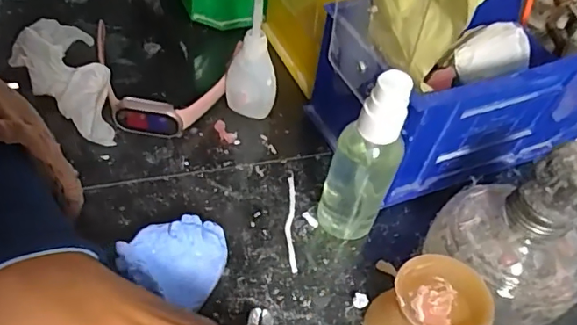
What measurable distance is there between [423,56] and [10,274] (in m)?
0.207

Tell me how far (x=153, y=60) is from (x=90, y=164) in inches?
4.84

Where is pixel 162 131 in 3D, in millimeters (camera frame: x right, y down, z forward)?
(-89, -22, 357)

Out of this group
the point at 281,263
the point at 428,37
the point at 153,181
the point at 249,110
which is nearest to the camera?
the point at 428,37

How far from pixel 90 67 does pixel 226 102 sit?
0.100 m

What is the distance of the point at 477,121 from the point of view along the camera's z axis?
1.068 ft

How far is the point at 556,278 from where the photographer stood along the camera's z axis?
271mm

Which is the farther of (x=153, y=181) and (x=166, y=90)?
(x=166, y=90)

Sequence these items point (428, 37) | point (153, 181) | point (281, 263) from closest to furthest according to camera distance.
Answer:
point (428, 37), point (281, 263), point (153, 181)

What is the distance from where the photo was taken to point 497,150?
0.365 metres

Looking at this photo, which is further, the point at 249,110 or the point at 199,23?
the point at 199,23

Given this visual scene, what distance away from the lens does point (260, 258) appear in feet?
1.007

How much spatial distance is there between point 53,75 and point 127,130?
0.215ft

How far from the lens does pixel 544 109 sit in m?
0.351

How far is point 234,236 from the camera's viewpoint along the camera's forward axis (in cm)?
31.3

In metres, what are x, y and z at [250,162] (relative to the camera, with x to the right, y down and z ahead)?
(-0.028, 0.001, 0.361)

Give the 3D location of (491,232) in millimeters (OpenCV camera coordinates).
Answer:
(100, 36, 279)

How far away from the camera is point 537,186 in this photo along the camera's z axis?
0.254 metres

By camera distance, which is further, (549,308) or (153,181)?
(153,181)

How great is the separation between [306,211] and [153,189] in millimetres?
100

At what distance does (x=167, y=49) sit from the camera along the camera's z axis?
1.411 ft

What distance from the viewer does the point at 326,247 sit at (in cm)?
31.8

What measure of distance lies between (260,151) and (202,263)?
10.6 cm
